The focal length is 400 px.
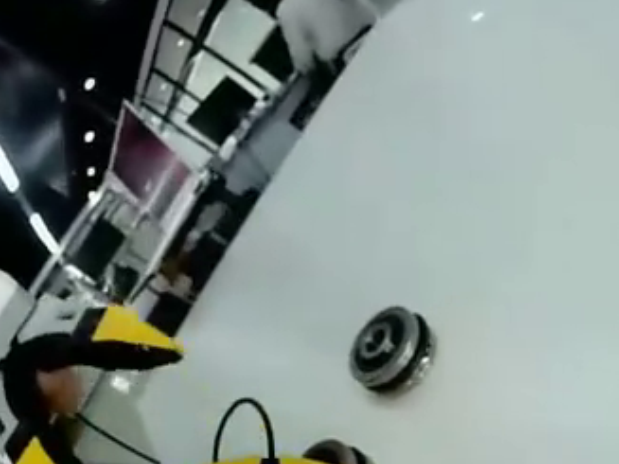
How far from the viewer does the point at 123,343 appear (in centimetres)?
17.5

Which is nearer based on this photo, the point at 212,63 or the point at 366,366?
the point at 366,366

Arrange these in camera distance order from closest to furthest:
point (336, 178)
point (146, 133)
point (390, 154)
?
point (390, 154)
point (336, 178)
point (146, 133)

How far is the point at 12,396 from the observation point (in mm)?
168

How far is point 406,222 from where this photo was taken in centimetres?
27.3

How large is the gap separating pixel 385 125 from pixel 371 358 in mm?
325

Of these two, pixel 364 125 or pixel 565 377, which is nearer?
pixel 565 377

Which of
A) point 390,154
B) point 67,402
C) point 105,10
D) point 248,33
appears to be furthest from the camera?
point 248,33

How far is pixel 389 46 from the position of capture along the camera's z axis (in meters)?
0.709

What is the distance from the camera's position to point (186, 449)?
0.318 m

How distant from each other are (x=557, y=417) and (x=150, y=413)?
0.523 metres

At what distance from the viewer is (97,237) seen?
11.530ft

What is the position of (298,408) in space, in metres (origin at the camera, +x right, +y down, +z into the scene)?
(-0.005, 0.109, 0.231)

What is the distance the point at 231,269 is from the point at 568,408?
0.544 m

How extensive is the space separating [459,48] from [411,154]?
17.2 cm

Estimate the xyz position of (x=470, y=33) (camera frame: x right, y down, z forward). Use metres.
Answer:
(0.190, -0.230, 0.395)

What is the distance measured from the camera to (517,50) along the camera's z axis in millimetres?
278

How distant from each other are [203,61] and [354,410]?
478.4 cm

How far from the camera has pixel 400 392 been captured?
0.175 metres

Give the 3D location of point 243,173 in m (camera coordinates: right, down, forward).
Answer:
(-0.444, -0.400, 2.665)

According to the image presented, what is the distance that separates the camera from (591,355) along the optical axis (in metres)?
0.109

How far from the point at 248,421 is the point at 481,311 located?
7.41 inches
